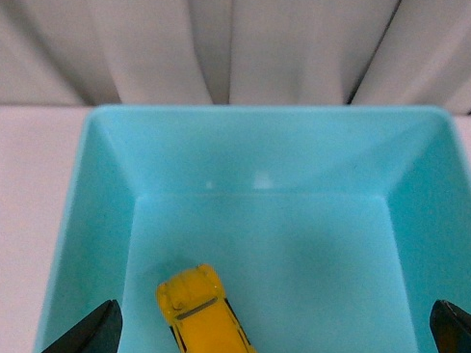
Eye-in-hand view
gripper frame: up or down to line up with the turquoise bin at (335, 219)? Down
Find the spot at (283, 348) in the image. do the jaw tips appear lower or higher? Higher
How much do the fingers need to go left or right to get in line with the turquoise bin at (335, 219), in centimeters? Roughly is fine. 8 centimeters right
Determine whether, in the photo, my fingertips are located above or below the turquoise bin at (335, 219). Below
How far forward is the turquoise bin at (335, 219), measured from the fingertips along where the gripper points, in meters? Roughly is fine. About 0.22 meters
